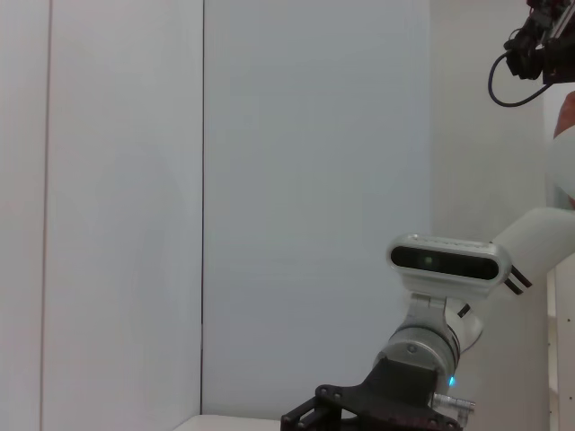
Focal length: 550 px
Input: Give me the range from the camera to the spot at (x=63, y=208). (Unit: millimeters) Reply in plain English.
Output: Seen from the camera, the spot at (x=63, y=208) lies at a depth of 607mm.
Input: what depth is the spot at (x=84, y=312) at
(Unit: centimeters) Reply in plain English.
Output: The spot at (x=84, y=312) sits 64.0cm from the camera.
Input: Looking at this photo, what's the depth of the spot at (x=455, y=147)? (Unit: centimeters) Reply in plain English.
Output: From where the picture was taken, the spot at (x=455, y=147) is about 163.7cm away.
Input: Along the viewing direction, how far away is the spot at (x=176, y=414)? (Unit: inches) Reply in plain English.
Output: The depth of the spot at (x=176, y=414) is 33.8in.
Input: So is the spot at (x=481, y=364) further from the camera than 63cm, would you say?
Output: Yes
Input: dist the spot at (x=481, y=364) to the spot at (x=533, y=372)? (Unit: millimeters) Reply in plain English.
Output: A straight line from the spot at (x=481, y=364) to the spot at (x=533, y=372) would be 138mm long.
